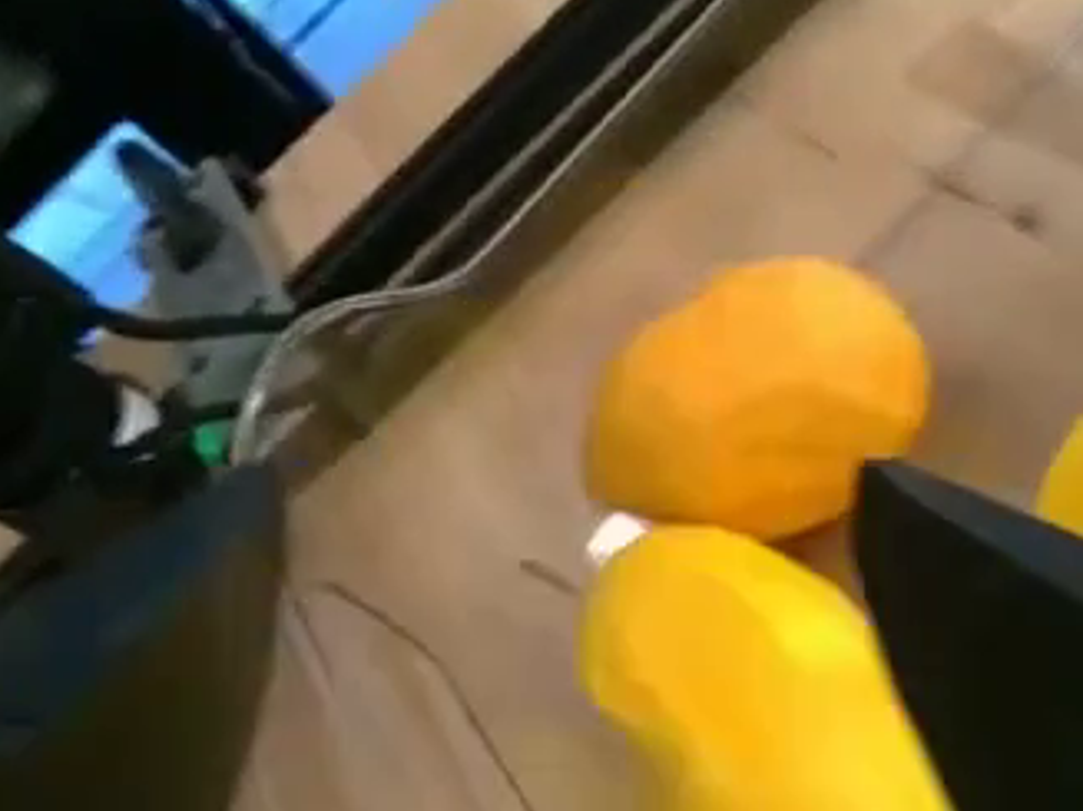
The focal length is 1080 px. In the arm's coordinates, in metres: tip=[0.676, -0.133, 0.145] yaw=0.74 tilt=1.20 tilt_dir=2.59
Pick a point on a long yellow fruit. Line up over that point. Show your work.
Long yellow fruit: at (766, 716)
Where the gripper would land: (901, 774)
Gap right in the picture ≈ -0.018 m
Gap up in the picture ≈ 0.012 m
Picture right, in the arm's axes = (cos(yaw), sin(yaw)) = (cos(0.74), sin(0.74)) = (0.738, 0.674)
Picture up, in the arm's axes = (-sin(yaw), cos(yaw)) = (-0.674, 0.738)
Move = gap right · picture right + gap up · picture up = -0.018 · (0.738, 0.674) + 0.012 · (-0.674, 0.738) = (-0.021, -0.003) m
Goal = tip + move = (0.676, -0.133) + (-0.021, -0.003) = (0.655, -0.136) m
Distance to move = √((-0.021)² + (-0.003)²) = 0.021 m
Lined up already (within 0.02 m)? 0.021 ≥ 0.02, so no
